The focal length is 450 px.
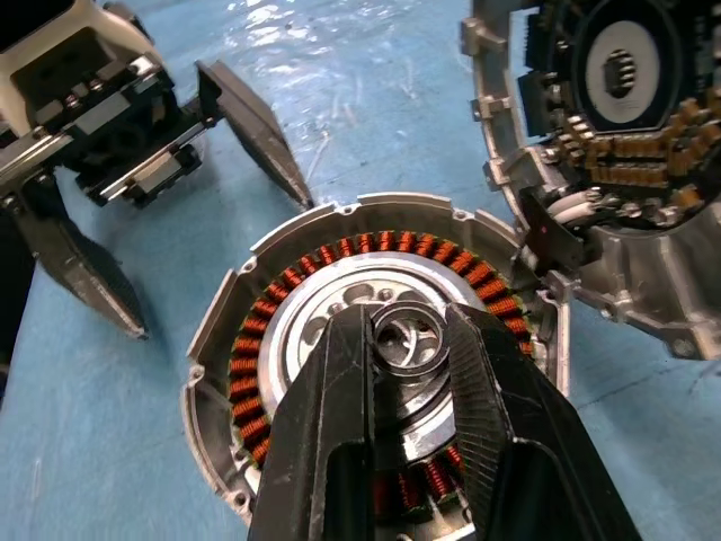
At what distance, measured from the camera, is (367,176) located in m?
0.195

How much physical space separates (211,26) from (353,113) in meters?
0.204

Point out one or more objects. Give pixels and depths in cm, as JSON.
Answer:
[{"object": "spoked rotor", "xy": [408, 338], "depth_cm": 10.4}]

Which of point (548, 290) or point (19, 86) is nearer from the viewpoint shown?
point (548, 290)

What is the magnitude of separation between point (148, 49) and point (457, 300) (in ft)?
0.506

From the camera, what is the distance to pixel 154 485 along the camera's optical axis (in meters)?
0.139

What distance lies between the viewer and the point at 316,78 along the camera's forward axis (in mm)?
256

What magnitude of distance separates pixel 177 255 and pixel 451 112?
142mm

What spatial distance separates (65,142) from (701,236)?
7.37 inches

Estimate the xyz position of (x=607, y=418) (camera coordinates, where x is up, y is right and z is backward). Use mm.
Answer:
(-39, 67, -117)

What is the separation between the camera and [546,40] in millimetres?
92

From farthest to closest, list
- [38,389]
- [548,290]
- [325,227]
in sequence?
[38,389] → [325,227] → [548,290]

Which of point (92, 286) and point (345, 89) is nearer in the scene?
point (92, 286)

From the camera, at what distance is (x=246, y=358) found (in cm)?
11.9

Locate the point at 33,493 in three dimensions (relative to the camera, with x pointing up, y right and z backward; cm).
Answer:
(-7.3, -10.7, -14.6)

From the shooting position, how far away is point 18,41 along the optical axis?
5.75 inches

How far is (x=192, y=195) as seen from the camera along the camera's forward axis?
0.215 m

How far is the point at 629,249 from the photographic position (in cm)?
8.2
